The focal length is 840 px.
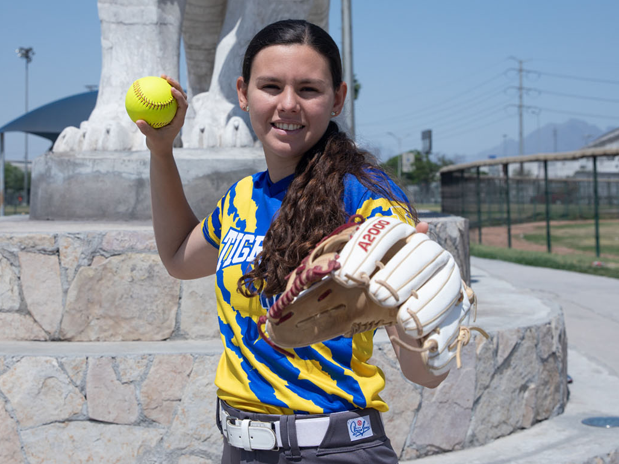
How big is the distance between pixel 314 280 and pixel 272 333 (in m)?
0.11

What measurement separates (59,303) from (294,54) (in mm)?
1956

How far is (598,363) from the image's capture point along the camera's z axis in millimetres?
4173

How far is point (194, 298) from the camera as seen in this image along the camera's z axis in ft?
9.75

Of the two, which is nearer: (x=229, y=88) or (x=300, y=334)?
(x=300, y=334)

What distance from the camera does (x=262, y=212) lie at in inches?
54.4

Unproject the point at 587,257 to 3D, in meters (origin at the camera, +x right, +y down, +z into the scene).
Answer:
(4.28, 0.38, 13.15)

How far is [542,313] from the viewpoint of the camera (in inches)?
136

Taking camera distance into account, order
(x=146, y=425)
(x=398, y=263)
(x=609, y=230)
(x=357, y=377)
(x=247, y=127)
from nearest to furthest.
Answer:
(x=398, y=263) → (x=357, y=377) → (x=146, y=425) → (x=247, y=127) → (x=609, y=230)

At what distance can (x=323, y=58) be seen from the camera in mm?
1303

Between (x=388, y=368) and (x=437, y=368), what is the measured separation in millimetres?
1709

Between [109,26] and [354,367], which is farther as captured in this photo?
[109,26]

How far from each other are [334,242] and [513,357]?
2103 mm

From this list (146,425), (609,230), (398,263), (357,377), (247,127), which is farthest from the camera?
(609,230)

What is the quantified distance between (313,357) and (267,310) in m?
0.16

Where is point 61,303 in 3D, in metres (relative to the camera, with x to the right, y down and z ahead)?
(-0.88, 0.25, 2.97)

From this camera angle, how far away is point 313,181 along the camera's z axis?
1.23 metres

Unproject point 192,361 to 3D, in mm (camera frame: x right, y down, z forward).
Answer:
(-363, 404, 2632)

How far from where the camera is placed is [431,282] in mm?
1031

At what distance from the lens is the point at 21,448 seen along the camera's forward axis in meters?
2.61

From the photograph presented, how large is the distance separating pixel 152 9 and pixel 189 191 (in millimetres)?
963

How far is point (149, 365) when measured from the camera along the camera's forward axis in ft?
8.61
